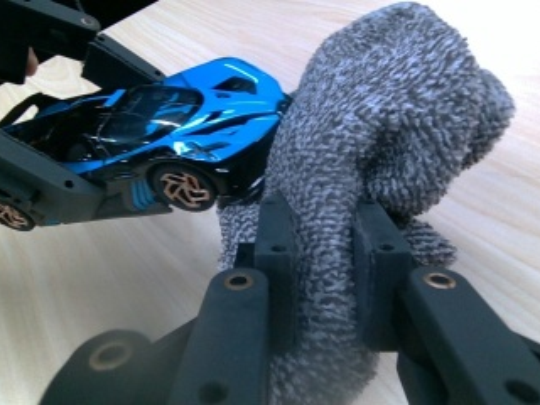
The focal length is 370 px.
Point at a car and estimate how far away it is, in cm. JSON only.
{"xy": [164, 140], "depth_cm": 12.0}
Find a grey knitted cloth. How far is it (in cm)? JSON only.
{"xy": [397, 115], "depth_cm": 8.5}
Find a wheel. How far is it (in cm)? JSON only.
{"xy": [0, 210], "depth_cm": 15.3}
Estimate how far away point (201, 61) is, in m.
0.37
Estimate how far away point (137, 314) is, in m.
0.21
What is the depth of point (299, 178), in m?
0.09
